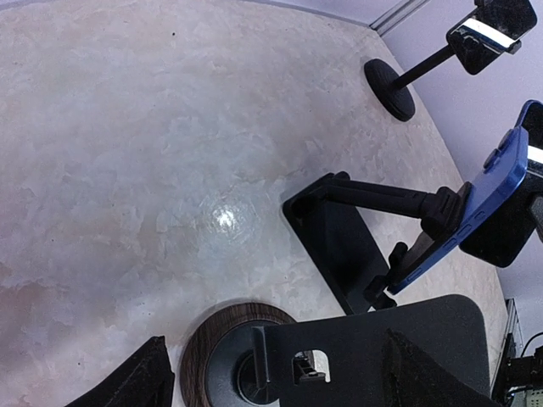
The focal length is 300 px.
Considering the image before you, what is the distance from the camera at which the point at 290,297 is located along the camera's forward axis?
203mm

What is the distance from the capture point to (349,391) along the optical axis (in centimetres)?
10.5

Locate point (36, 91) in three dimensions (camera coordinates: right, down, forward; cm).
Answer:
(-15.2, -7.2, 14.2)

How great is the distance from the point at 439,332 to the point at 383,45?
0.585 metres

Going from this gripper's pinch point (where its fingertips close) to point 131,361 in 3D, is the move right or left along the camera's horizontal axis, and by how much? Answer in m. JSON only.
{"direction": "left", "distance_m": 0.043}

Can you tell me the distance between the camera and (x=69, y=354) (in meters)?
0.115

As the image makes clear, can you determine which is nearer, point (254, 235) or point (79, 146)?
point (79, 146)

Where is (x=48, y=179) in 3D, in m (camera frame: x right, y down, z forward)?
(-0.126, -0.014, 0.136)

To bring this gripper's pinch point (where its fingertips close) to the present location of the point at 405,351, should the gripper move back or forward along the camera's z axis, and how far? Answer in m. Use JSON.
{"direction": "back", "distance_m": 0.018}

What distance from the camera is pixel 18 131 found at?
13.0 cm

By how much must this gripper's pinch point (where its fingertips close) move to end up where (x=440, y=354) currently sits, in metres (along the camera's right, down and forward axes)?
(0.065, 0.009, 0.001)

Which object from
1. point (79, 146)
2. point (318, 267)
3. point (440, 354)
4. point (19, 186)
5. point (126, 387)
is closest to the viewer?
point (126, 387)

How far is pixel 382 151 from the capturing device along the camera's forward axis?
345mm

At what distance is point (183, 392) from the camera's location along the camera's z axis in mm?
141

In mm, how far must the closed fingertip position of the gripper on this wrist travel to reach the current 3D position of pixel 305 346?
29

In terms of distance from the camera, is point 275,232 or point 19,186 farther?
point 275,232

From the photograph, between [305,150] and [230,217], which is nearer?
[230,217]

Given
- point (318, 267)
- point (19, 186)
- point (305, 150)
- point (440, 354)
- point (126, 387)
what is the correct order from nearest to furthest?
point (126, 387) → point (440, 354) → point (19, 186) → point (318, 267) → point (305, 150)

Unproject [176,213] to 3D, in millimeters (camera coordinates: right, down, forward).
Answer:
(-58, 6, 177)

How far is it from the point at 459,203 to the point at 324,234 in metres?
0.107

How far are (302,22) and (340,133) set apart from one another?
182 mm

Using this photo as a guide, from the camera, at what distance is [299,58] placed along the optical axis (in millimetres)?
314

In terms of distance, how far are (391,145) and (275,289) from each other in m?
0.265

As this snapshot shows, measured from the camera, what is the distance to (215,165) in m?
0.204

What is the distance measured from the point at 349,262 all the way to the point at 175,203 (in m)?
0.146

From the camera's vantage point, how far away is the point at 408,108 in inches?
16.63

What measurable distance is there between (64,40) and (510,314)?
0.893m
